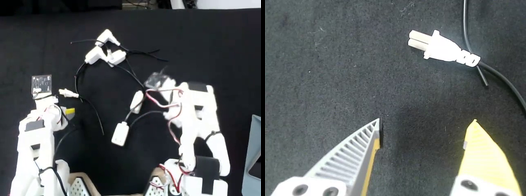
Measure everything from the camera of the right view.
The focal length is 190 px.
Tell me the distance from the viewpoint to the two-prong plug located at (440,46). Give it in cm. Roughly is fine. Roughly 13 cm from the viewpoint.
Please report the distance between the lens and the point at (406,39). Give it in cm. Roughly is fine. I'd say 15 cm.
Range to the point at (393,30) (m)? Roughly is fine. Approximately 0.15 m.
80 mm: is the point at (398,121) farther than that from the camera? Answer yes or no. Yes
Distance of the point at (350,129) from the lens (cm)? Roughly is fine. It's about 15 cm away.
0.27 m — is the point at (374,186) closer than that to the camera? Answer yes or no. Yes
